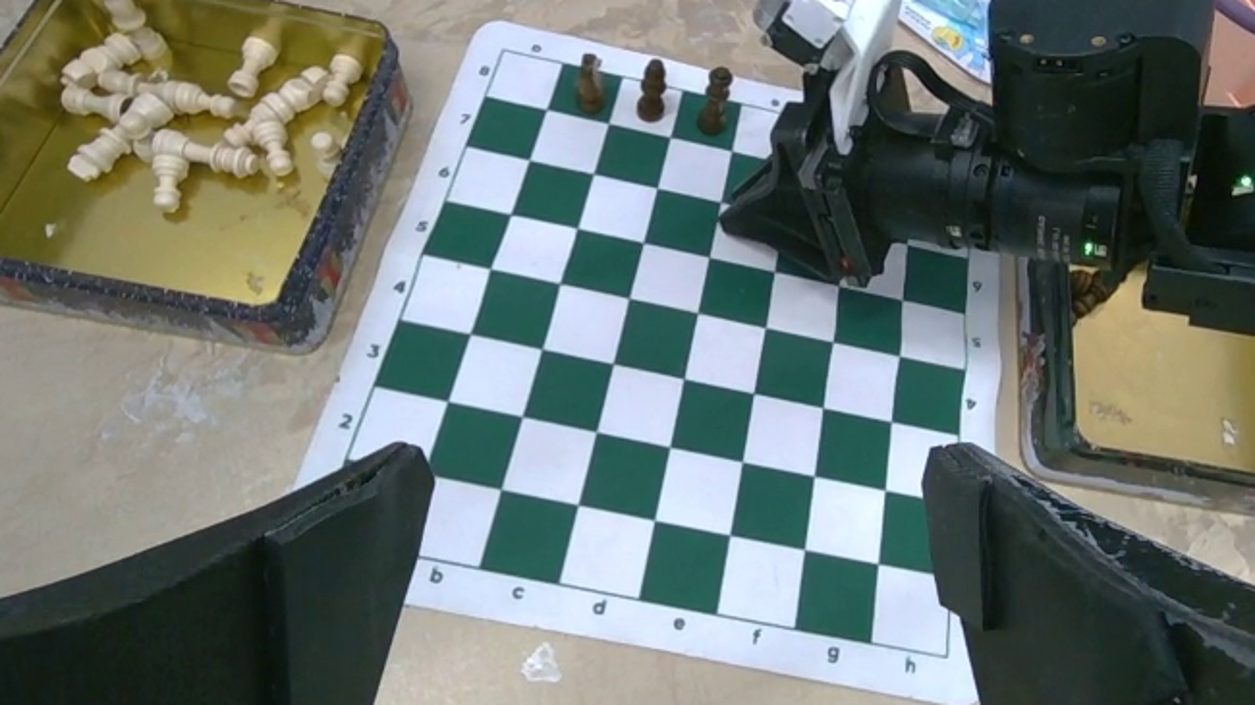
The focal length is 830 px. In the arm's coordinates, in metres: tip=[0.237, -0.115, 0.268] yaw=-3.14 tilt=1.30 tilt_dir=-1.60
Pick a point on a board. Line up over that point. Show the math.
Board: pixel (674, 410)
Spot straight below the gripper: (636, 631)
Gap right in the picture ≈ 0.013 m
Gap up in the picture ≈ 0.106 m
Picture right, in the arm's axes = (cos(yaw), sin(yaw)) = (cos(-3.14), sin(-3.14)) = (-1.000, -0.002)
Picture up, in the arm's axes = (-sin(yaw), cos(yaw)) = (0.002, -1.000)
Move = gap right × picture right + gap up × picture up = 0.013 × (-1.000, -0.002) + 0.106 × (0.002, -1.000) = (-0.013, -0.106) m
Target = tip + move = (0.237, -0.115) + (-0.013, -0.106) = (0.224, -0.221) m
Distance to move = √((-0.013)² + (-0.106)²) = 0.107 m
Lined up already (within 0.02 m)? 0.107 ≥ 0.02, so no
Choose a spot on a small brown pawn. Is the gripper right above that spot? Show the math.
Small brown pawn: pixel (653, 87)
Spot straight below the gripper: (636, 631)
Gap right in the picture ≈ -0.008 m (as if seen from straight overhead; perspective puts the point's pixel right of the landing spot)
Gap up in the picture ≈ 0.287 m
Picture right, in the arm's axes = (cos(yaw), sin(yaw)) = (cos(-3.14), sin(-3.14)) = (-1.000, -0.002)
Picture up, in the arm's axes = (-sin(yaw), cos(yaw)) = (0.002, -1.000)
Move = gap right × picture right + gap up × picture up = -0.008 × (-1.000, -0.002) + 0.287 × (0.002, -1.000) = (0.009, -0.287) m
Target = tip + move = (0.237, -0.115) + (0.009, -0.287) = (0.246, -0.402) m
Distance to move = √(0.009² + (-0.287)²) = 0.287 m
Lined up (within 0.02 m)? 0.287 ≥ 0.02, so no
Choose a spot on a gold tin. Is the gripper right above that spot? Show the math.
Gold tin: pixel (221, 271)
Spot straight below the gripper: (636, 631)
Gap right in the picture ≈ -0.217 m
Gap up in the picture ≈ 0.163 m
Picture right, in the arm's axes = (cos(yaw), sin(yaw)) = (cos(-3.14), sin(-3.14)) = (-1.000, -0.002)
Picture up, in the arm's axes = (-sin(yaw), cos(yaw)) = (0.002, -1.000)
Move = gap right × picture right + gap up × picture up = -0.217 × (-1.000, -0.002) + 0.163 × (0.002, -1.000) = (0.217, -0.163) m
Target = tip + move = (0.237, -0.115) + (0.217, -0.163) = (0.454, -0.278) m
Distance to move = √(0.217² + (-0.163)²) = 0.271 m
Lined up (within 0.02 m)? 0.271 ≥ 0.02, so no
